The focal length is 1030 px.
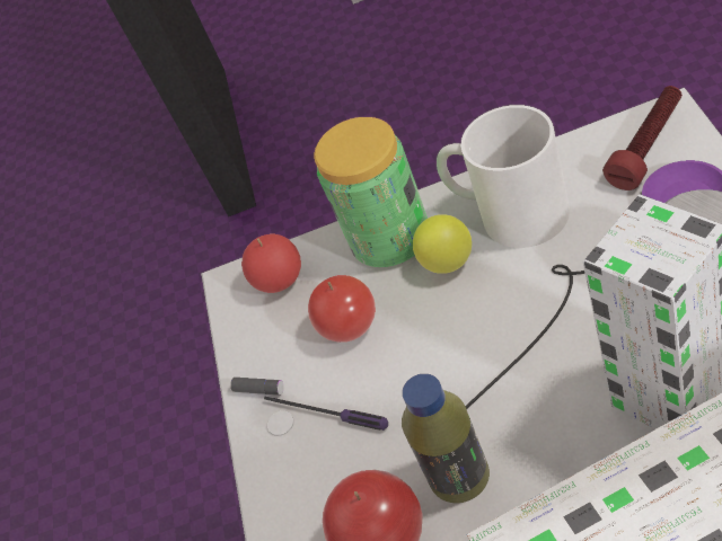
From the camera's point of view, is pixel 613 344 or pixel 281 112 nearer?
pixel 613 344

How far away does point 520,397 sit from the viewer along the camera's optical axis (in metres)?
0.887

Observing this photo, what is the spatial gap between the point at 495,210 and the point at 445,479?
27.5 cm

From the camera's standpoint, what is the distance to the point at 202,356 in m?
2.024

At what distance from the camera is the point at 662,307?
27.18 inches

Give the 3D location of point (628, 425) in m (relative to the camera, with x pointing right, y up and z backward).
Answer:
(0.218, -0.126, -0.841)

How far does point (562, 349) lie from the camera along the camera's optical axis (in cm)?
90.5

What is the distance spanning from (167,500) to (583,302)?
111.9cm

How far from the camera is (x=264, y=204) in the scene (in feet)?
7.409

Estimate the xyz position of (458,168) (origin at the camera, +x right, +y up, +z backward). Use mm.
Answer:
(204, 214, -2155)

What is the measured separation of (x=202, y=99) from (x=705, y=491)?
1525 mm

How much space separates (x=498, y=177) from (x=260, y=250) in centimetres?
24.9

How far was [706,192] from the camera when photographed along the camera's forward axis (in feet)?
2.722

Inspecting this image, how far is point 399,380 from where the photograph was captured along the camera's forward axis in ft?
3.064

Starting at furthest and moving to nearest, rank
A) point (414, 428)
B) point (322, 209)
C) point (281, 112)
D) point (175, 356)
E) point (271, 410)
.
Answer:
point (281, 112) > point (322, 209) > point (175, 356) > point (271, 410) > point (414, 428)

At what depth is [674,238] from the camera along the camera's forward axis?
70.7 cm

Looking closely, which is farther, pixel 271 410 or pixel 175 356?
pixel 175 356
